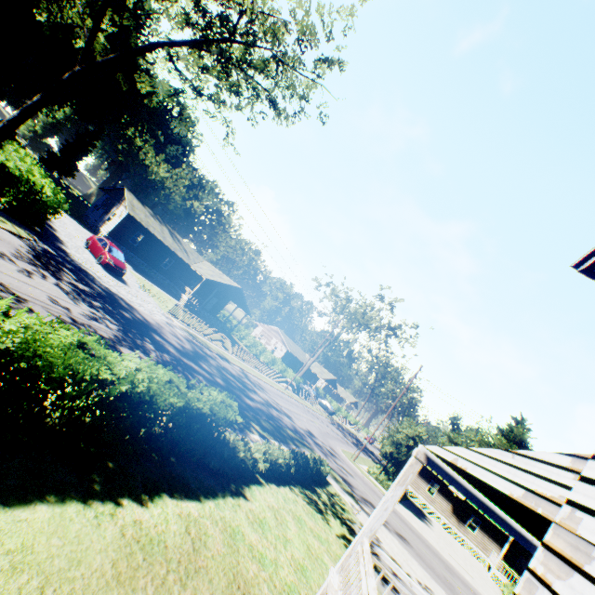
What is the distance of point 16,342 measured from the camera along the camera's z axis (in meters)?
4.26

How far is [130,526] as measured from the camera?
5199 mm

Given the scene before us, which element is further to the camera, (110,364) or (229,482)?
(229,482)

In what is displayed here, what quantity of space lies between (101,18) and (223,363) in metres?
22.6

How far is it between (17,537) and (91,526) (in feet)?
3.45

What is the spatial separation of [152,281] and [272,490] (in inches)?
1276

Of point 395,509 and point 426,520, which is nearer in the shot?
point 395,509

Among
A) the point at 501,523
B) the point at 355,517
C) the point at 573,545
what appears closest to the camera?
the point at 573,545

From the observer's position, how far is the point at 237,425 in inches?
530

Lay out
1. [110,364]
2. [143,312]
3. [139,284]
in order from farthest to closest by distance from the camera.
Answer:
[139,284]
[143,312]
[110,364]

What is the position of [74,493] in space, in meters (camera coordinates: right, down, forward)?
(-3.72, 3.27, 4.98)

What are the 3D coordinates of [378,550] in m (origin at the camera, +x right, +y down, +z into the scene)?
(1.84, 5.72, 6.72)

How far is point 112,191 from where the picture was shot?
3934cm

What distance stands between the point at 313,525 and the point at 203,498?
5.36 m

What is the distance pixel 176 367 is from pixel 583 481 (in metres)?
14.7

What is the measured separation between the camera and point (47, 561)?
3.88 m

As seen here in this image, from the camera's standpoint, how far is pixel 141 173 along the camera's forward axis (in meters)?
75.9

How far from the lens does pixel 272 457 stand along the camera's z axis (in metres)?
11.2

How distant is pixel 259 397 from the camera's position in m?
23.1

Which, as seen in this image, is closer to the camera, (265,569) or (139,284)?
(265,569)

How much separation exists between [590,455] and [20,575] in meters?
6.42

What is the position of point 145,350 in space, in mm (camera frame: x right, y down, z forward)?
(-6890, 2381, 13484)

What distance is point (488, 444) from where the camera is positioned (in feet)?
154
